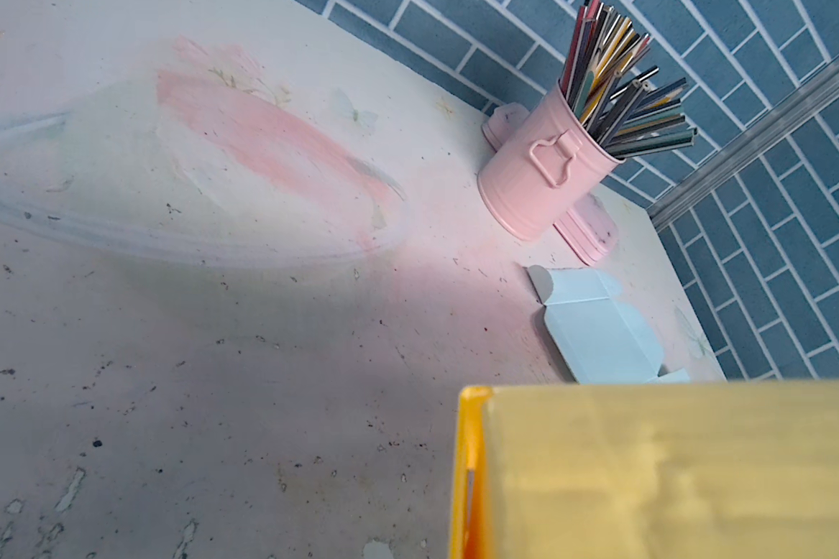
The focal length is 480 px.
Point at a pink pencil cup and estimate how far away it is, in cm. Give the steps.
Position in the image: (549, 162)
Edges: (491, 211), (584, 128)
Size in the image = √((584 - 491)² + (211 - 128)²) = 125 px
True size ≈ 11.3 cm
Distance from the camera = focal length · true size / size in the image = 480 · 11.3 / 125 = 43.4 cm
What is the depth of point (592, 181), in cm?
46.3
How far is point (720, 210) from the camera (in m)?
0.838
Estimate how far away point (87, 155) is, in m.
0.255
